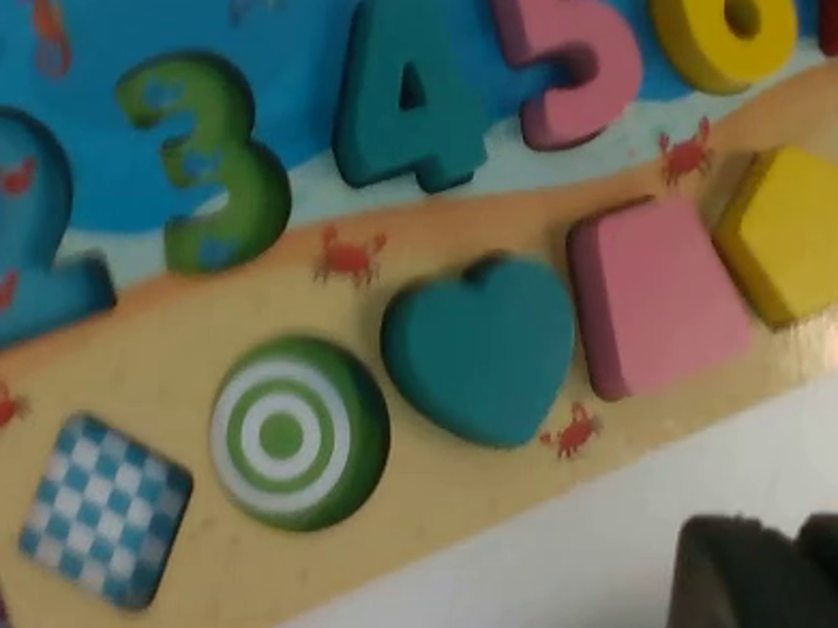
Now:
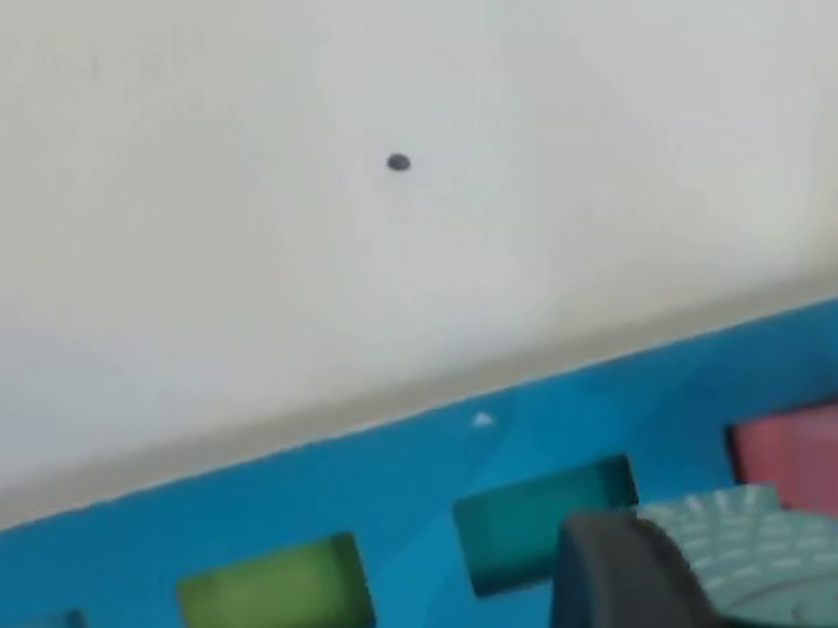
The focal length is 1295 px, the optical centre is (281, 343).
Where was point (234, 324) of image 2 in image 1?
out of view
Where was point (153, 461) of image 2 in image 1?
out of view
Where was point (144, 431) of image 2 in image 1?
out of view
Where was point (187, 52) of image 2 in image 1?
out of view
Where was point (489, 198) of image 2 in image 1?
out of view
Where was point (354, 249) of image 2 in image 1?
out of view
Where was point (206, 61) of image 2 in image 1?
out of view
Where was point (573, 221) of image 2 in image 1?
out of view
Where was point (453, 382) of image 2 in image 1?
out of view
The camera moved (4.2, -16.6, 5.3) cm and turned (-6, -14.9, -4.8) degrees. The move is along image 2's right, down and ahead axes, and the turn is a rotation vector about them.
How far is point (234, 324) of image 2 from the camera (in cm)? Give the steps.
In image 1: out of view, so can't triangulate
Depth by eye ≈ 18.2 cm
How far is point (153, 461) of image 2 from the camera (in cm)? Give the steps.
In image 1: out of view, so can't triangulate
Depth by eye ≈ 18.1 cm
